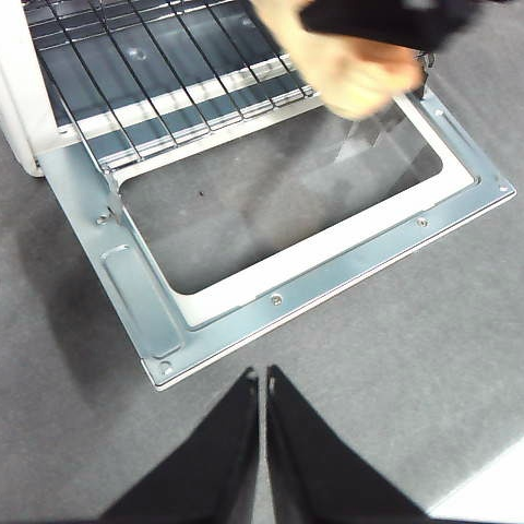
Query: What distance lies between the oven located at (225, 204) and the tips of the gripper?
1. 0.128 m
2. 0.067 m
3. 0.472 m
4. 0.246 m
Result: 4.
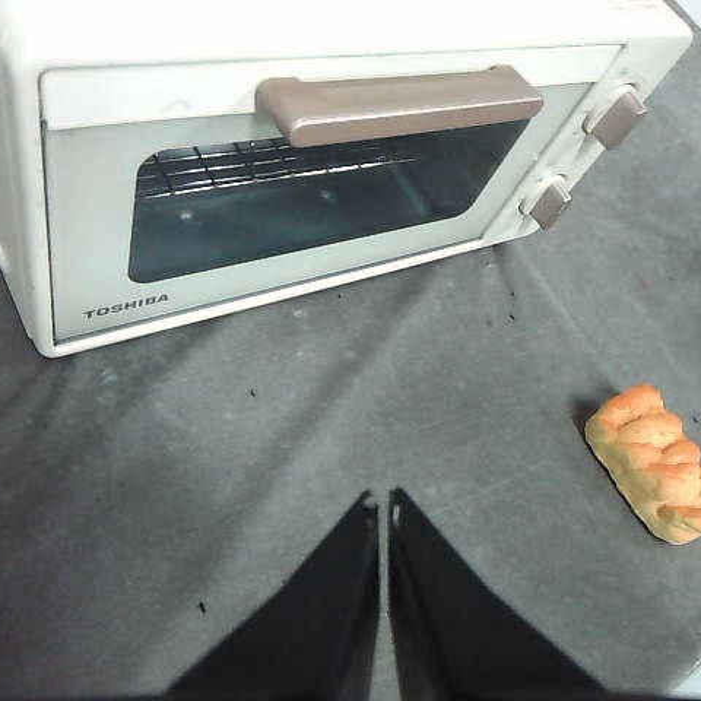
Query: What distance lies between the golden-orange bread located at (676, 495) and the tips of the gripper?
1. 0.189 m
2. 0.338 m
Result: 2.
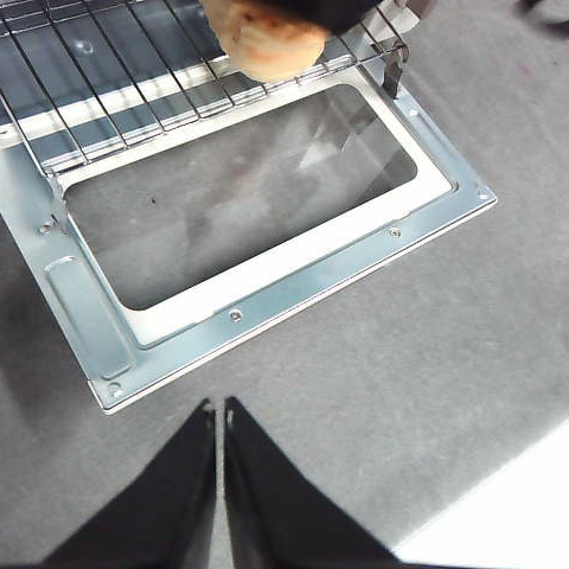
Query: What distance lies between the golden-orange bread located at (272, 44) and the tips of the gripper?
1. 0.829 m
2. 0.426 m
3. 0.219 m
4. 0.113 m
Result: 3.
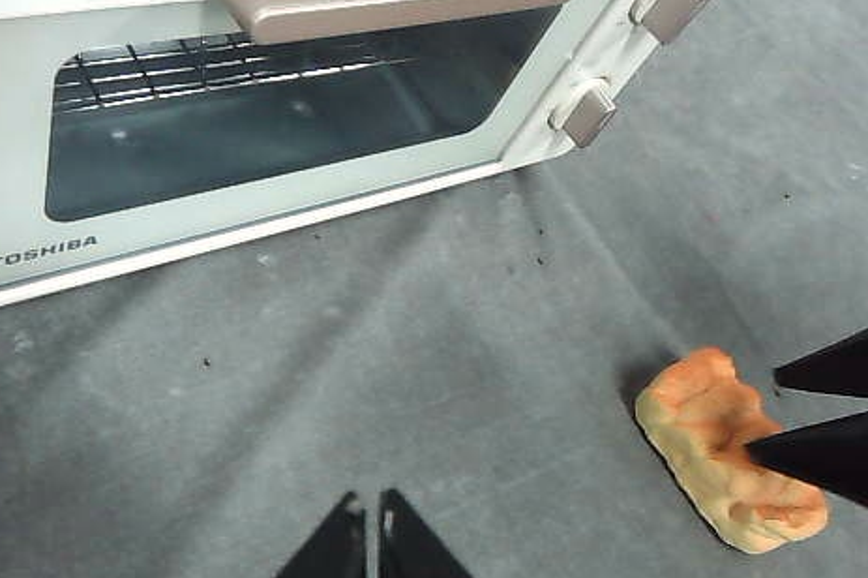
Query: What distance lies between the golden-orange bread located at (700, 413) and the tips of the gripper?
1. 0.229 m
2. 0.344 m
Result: 2.
